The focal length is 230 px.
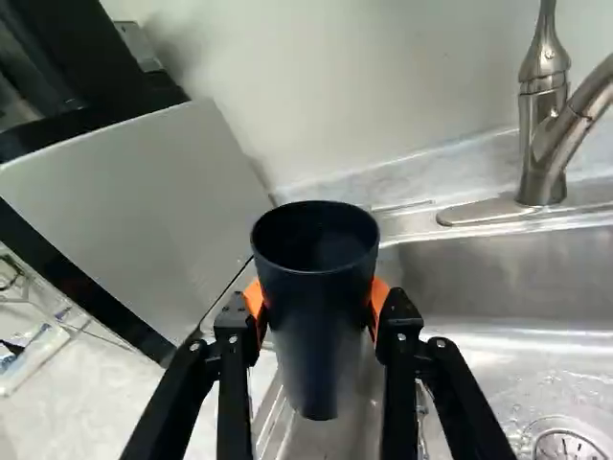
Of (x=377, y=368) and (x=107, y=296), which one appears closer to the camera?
(x=107, y=296)

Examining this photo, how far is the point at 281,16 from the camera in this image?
38.0 centimetres

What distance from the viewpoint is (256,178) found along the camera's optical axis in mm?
515

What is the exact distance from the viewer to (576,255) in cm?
29.3

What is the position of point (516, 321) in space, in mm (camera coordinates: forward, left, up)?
(372, -334, -138)

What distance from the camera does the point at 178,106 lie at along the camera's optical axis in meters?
0.382

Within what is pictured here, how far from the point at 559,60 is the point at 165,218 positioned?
1.709ft

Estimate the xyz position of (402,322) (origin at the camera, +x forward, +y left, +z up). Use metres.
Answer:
(0.118, -0.045, -0.043)

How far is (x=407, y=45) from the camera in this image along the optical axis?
0.348 m

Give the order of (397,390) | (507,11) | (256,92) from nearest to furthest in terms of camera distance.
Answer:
1. (397,390)
2. (507,11)
3. (256,92)

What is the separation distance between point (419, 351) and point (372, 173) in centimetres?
40.1

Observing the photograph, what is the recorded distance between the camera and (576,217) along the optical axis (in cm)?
28.3

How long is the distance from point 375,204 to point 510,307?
293 millimetres

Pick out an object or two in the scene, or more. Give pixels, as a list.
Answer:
- dark blue cup [316, 340]

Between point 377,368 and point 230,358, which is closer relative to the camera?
point 230,358

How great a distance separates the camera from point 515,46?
307 millimetres

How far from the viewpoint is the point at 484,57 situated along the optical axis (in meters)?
0.326

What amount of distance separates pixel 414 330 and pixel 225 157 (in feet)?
1.486
